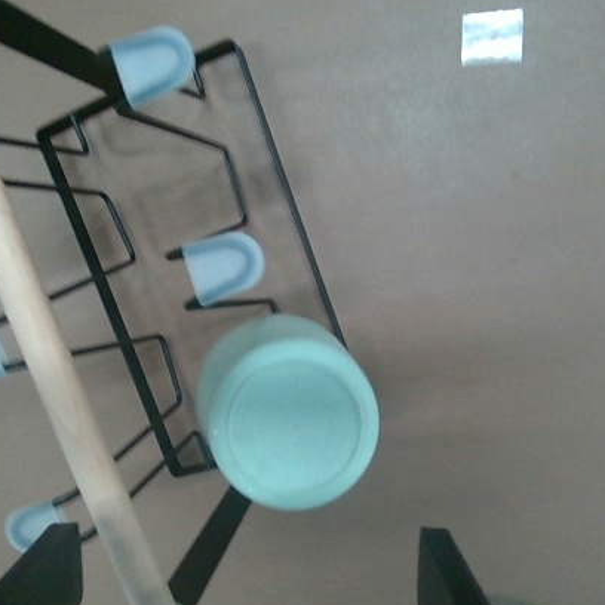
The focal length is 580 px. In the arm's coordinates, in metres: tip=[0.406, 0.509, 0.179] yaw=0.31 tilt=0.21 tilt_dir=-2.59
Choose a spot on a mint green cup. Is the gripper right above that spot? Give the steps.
Mint green cup: at (286, 407)
Where the gripper would land: (288, 473)
Gap right in the picture ≈ -0.001 m
Gap up in the picture ≈ 0.024 m
Picture right, in the arm's axes = (cos(yaw), sin(yaw)) = (cos(0.31), sin(0.31)) = (0.952, 0.305)
Picture up, in the arm's axes = (-sin(yaw), cos(yaw)) = (-0.305, 0.952)
Move = gap right × picture right + gap up × picture up = -0.001 × (0.952, 0.305) + 0.024 × (-0.305, 0.952) = (-0.008, 0.023) m
Target = tip + move = (0.406, 0.509) + (-0.008, 0.023) = (0.398, 0.532) m
Length of the move = √((-0.008)² + 0.023²) = 0.024 m
Lined up (within 0.02 m)? 0.024 ≥ 0.02, so no
